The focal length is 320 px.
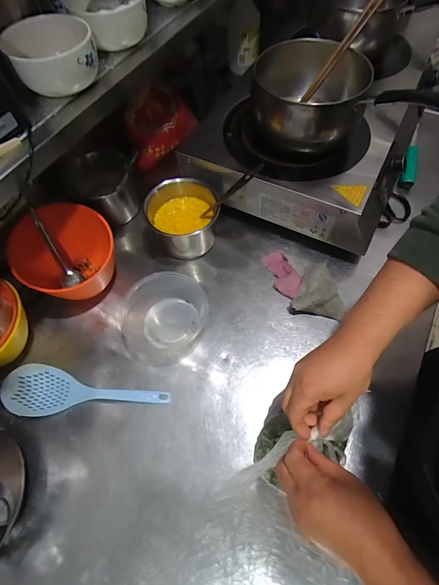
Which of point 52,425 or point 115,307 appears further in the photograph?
point 115,307

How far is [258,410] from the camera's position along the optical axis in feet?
1.67

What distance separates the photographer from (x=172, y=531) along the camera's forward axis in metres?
0.44

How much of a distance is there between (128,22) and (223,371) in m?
0.53

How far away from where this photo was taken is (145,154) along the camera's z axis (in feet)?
2.42

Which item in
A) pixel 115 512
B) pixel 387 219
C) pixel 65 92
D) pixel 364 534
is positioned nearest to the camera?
pixel 364 534

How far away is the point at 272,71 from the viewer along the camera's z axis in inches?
23.48

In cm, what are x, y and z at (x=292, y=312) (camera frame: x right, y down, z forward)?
(13.3, 3.6, 57.4)

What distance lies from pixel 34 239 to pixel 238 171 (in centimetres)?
37.5

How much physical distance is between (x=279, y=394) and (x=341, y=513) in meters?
0.23

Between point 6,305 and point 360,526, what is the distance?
1.893ft

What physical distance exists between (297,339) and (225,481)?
0.812 ft

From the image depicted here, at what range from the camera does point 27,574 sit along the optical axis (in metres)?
0.43

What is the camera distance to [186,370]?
0.54m

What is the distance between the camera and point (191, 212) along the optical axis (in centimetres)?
63.4

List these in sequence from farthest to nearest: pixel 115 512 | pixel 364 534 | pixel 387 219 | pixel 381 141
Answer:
pixel 381 141 → pixel 387 219 → pixel 115 512 → pixel 364 534

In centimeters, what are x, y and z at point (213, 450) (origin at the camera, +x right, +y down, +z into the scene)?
(-0.9, 23.9, 48.3)

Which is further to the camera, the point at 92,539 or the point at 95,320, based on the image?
the point at 95,320

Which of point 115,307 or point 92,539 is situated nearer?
point 92,539

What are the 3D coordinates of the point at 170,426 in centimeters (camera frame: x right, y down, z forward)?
(-7.6, 21.0, 50.1)

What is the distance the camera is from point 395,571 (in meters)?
0.27

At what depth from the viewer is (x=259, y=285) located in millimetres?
610

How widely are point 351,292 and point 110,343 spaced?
0.45 metres
